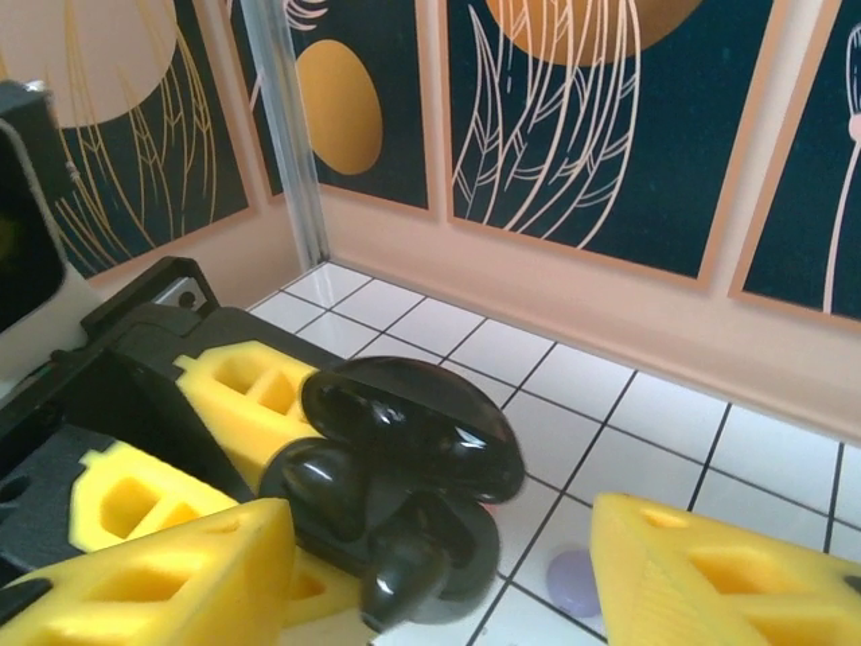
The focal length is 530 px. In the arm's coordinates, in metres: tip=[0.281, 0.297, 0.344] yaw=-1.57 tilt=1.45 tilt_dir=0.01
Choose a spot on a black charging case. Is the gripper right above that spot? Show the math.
Black charging case: at (404, 431)
Going straight down, the gripper lands: below the image
Error right in the image ≈ -0.006 m
Error up in the image ≈ 0.014 m
Image right, in the arm's axes = (cos(yaw), sin(yaw)) = (cos(-1.57), sin(-1.57)) = (0.001, -1.000)
Image up, in the arm's axes = (-sin(yaw), cos(yaw)) = (1.000, 0.001)
Move = error right × image right + error up × image up = -0.006 × (0.001, -1.000) + 0.014 × (1.000, 0.001) = (0.014, 0.006) m
Goal = tip + move = (0.281, 0.297) + (0.014, 0.006) = (0.295, 0.303) m
Length of the move = √(0.014² + 0.006²) = 0.015 m
Lined up (within 0.02 m)? 0.015 < 0.02, so yes
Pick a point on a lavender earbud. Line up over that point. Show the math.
Lavender earbud: at (576, 587)
Going straight down, the gripper lands: below the image
Error right in the image ≈ 0.089 m
Error up in the image ≈ 0.169 m
Image right, in the arm's axes = (cos(yaw), sin(yaw)) = (cos(-1.57), sin(-1.57)) = (0.001, -1.000)
Image up, in the arm's axes = (-sin(yaw), cos(yaw)) = (1.000, 0.001)
Move = error right × image right + error up × image up = 0.089 × (0.001, -1.000) + 0.169 × (1.000, 0.001) = (0.169, -0.089) m
Goal = tip + move = (0.281, 0.297) + (0.169, -0.089) = (0.450, 0.208) m
Length of the move = √(0.169² + (-0.089)²) = 0.191 m
Lined up already (within 0.02 m)? 0.191 ≥ 0.02, so no
